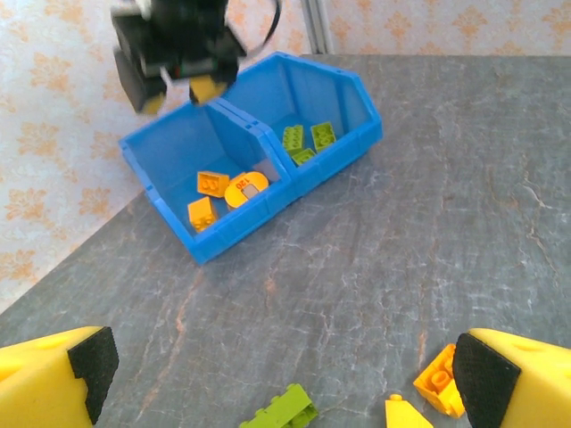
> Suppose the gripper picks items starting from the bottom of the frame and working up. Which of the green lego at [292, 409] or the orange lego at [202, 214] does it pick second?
The orange lego.
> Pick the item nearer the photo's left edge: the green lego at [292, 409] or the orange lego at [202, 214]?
The orange lego.
